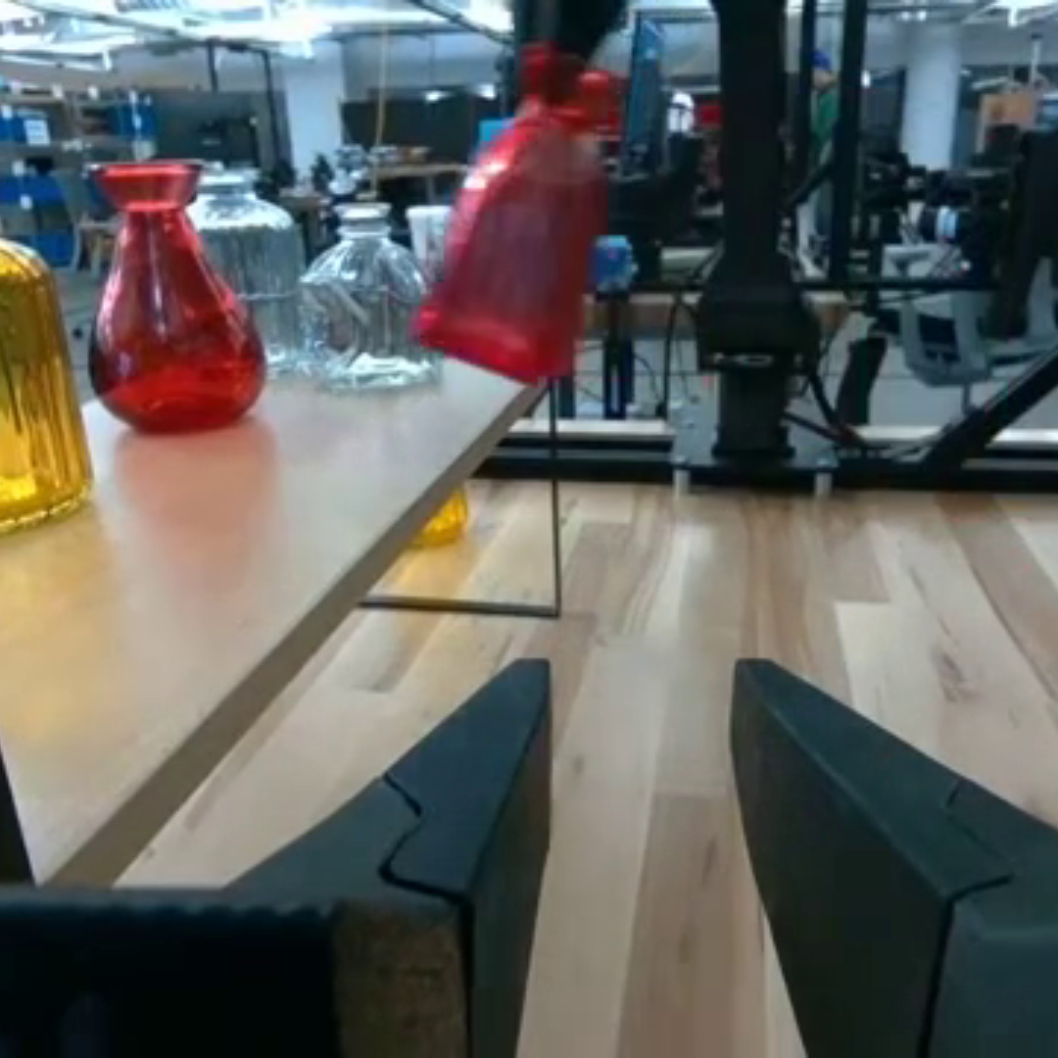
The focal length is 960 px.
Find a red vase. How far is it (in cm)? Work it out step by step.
Pixel: (180, 362)
Endpoints: (177, 163), (177, 430)
Span in the image = 430 − 163 = 267 px
Actual span ≈ 10.4 cm
Distance from the camera = focal length × actual span ÷ span in the image = 960 × 10.4 ÷ 267 = 37.4 cm
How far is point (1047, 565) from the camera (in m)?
0.596
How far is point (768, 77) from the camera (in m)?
0.610
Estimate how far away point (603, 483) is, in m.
0.770
